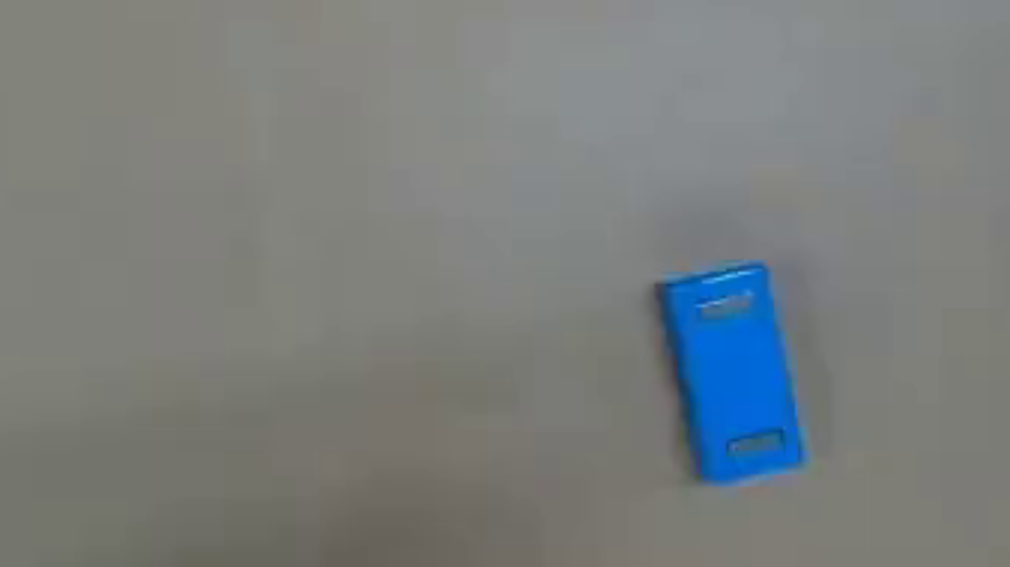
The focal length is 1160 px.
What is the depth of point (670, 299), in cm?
59.9
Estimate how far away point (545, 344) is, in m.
0.626
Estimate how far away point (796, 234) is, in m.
0.623
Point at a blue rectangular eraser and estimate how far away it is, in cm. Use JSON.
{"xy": [721, 317], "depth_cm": 59.5}
